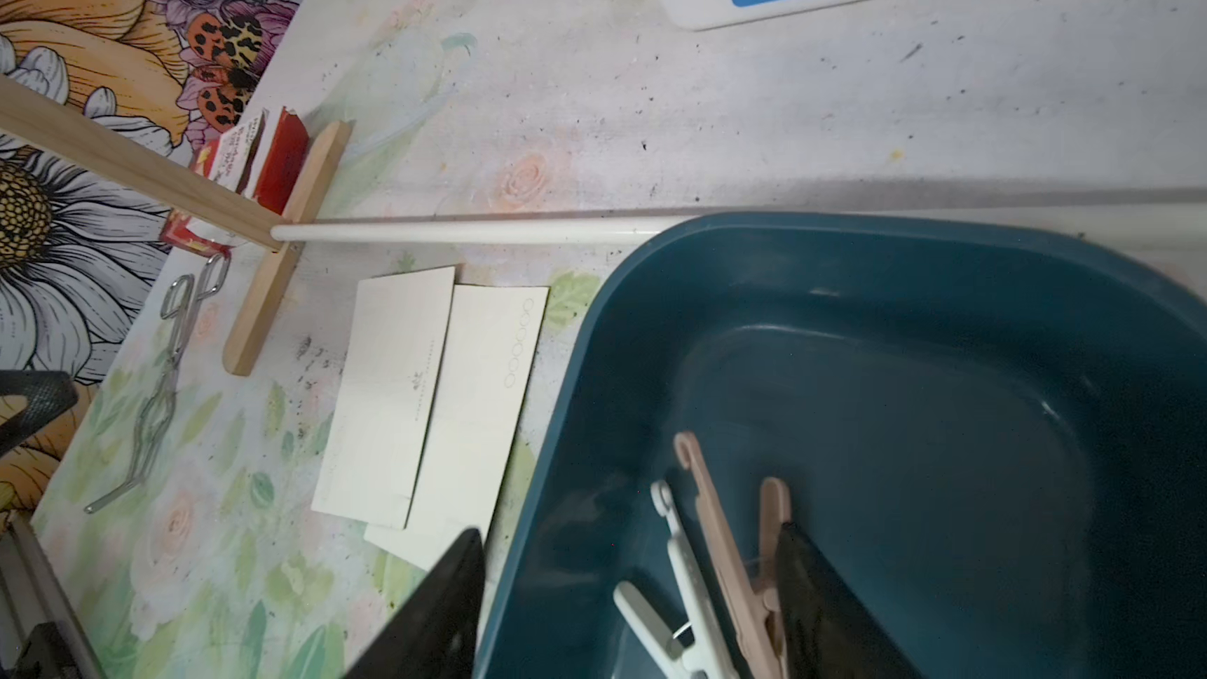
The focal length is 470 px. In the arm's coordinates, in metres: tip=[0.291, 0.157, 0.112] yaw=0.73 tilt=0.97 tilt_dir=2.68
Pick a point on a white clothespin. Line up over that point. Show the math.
White clothespin: pixel (693, 597)
Going straight down, the gripper lands at: (755, 525)
Error right in the picture ~ -0.021 m
Error up in the picture ~ -0.022 m
Picture right, in the arm's axes = (cos(yaw), sin(yaw)) = (cos(0.73), sin(0.73)) = (0.745, 0.667)
Picture up, in the arm's axes = (-sin(yaw), cos(yaw)) = (-0.667, 0.745)
Move = error right * picture right + error up * picture up = -0.021 * (0.745, 0.667) + (-0.022) * (-0.667, 0.745) = (-0.001, -0.030) m
Goal = tip + move = (0.291, 0.157) + (-0.001, -0.030) = (0.290, 0.127) m
Distance to move = sqrt((-0.001)**2 + (-0.030)**2) = 0.030 m
Lined up already (within 0.02 m)? 0.030 >= 0.02, so no
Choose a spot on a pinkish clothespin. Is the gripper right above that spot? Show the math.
Pinkish clothespin: pixel (723, 538)
Going straight down, the gripper lands at: (755, 525)
Error right in the picture ~ -0.006 m
Error up in the picture ~ -0.004 m
Picture right, in the arm's axes = (cos(yaw), sin(yaw)) = (cos(0.73), sin(0.73)) = (0.745, 0.667)
Picture up, in the arm's axes = (-sin(yaw), cos(yaw)) = (-0.667, 0.745)
Move = error right * picture right + error up * picture up = -0.006 * (0.745, 0.667) + (-0.004) * (-0.667, 0.745) = (-0.002, -0.007) m
Goal = tip + move = (0.291, 0.157) + (-0.002, -0.007) = (0.289, 0.150) m
Distance to move = sqrt((-0.002)**2 + (-0.007)**2) = 0.007 m
Lined up (within 0.02 m)? 0.007 < 0.02, so yes
